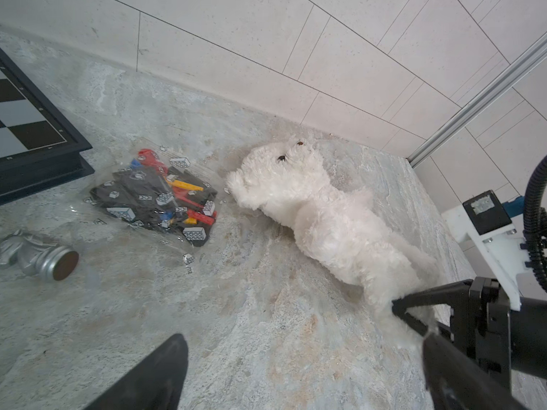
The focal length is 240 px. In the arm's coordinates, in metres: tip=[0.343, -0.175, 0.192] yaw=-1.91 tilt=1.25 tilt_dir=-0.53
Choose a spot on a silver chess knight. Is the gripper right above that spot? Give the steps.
Silver chess knight: pixel (32, 253)
Spot straight below the gripper: (194, 401)
Offset right in the picture ≈ -0.153 m
Offset up in the picture ≈ 0.080 m
Picture right, in the arm's axes = (cos(yaw), sin(yaw)) = (cos(-1.91), sin(-1.91)) = (-0.333, -0.943)
Picture up, in the arm's axes = (-sin(yaw), cos(yaw)) = (0.943, -0.333)
Move = offset right × picture right + offset up × picture up = -0.153 × (-0.333, -0.943) + 0.080 × (0.943, -0.333) = (0.126, 0.118) m
Goal = tip + move = (0.343, -0.175) + (0.126, 0.118) = (0.469, -0.057) m
Length of the move = √(0.126² + 0.118²) = 0.173 m
Lined up (within 0.02 m)? 0.173 ≥ 0.02, so no
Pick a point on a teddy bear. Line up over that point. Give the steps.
Teddy bear: pixel (325, 216)
Spot straight below the gripper: (194, 401)
Offset right in the picture ≈ 0.087 m
Offset up in the picture ≈ 0.164 m
Picture right, in the arm's axes = (cos(yaw), sin(yaw)) = (cos(-1.91), sin(-1.91)) = (-0.333, -0.943)
Picture up, in the arm's axes = (-sin(yaw), cos(yaw)) = (0.943, -0.333)
Move = offset right × picture right + offset up × picture up = 0.087 × (-0.333, -0.943) + 0.164 × (0.943, -0.333) = (0.126, -0.137) m
Goal = tip + move = (0.343, -0.175) + (0.126, -0.137) = (0.469, -0.312) m
Length of the move = √(0.126² + (-0.137)²) = 0.186 m
Lined up before the move (within 0.02 m)? 0.186 ≥ 0.02, so no
